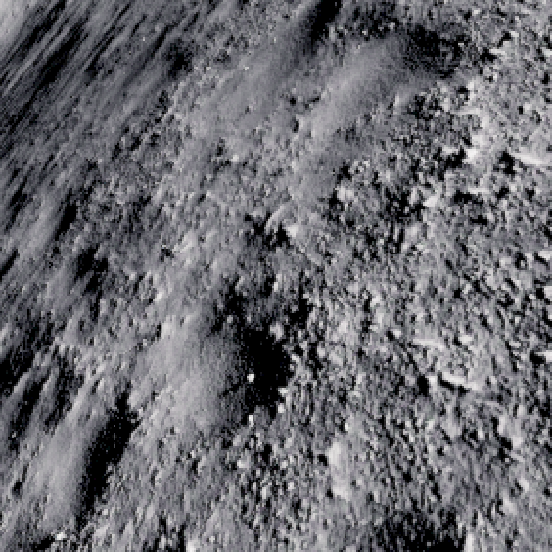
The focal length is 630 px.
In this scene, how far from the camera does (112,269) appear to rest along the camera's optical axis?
188 inches

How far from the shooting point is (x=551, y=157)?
103 inches

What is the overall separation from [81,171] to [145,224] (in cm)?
272

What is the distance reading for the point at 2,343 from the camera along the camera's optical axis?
17.5 feet

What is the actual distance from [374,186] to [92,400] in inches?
81.0

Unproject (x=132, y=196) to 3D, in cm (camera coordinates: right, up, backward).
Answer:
(-123, 65, -554)

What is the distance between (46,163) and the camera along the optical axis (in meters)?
8.86

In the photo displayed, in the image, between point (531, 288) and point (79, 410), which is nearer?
point (531, 288)

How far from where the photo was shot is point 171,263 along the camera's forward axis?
4221 mm

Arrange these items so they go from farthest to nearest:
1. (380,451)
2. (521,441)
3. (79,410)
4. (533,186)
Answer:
(79,410) > (533,186) > (380,451) > (521,441)

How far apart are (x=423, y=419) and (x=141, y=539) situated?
1395 mm

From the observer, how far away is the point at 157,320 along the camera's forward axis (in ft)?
12.6

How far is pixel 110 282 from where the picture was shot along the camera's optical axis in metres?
4.65

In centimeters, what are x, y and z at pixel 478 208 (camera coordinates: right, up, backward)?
(87, 28, -269)

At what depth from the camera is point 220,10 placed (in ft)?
25.2

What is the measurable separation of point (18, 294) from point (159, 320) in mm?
2670

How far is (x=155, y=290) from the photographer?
4114 millimetres

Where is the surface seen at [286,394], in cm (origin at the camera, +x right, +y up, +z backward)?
(5, -53, -270)

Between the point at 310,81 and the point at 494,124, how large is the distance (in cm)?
195

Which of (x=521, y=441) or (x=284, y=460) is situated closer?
(x=521, y=441)

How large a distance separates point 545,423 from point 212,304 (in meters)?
2.08

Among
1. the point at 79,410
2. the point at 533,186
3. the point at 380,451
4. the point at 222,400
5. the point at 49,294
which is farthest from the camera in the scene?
the point at 49,294

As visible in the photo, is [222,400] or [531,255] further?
[222,400]
